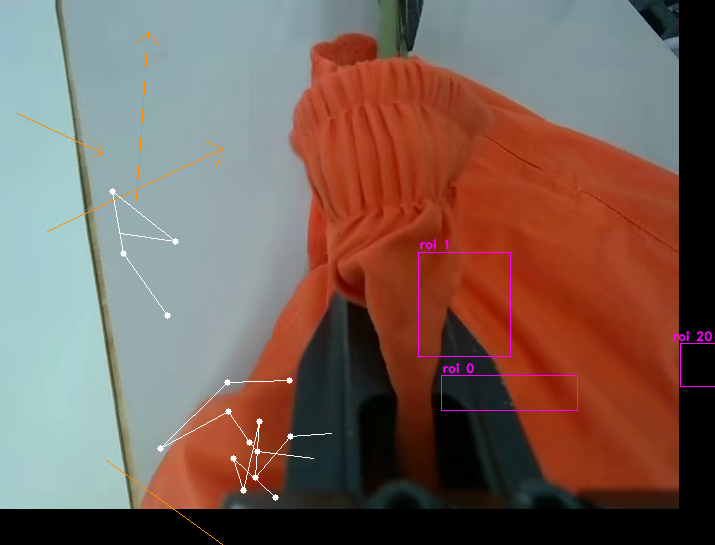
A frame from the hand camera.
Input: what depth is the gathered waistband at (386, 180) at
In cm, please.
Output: around 6.7 centimetres
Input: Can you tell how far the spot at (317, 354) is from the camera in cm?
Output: around 6.4 centimetres
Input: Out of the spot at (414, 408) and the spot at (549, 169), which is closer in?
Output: the spot at (414, 408)
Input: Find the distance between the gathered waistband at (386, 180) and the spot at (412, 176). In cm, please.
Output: around 0.5 centimetres
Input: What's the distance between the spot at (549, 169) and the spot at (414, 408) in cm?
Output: around 17.0 centimetres
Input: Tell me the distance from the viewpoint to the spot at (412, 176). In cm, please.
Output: around 6.9 centimetres
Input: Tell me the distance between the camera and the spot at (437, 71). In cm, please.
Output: around 7.2 centimetres
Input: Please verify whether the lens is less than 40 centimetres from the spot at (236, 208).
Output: yep
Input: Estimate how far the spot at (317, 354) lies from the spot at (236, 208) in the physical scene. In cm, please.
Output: around 20.5 centimetres
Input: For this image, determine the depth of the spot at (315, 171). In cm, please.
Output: around 7.2 centimetres
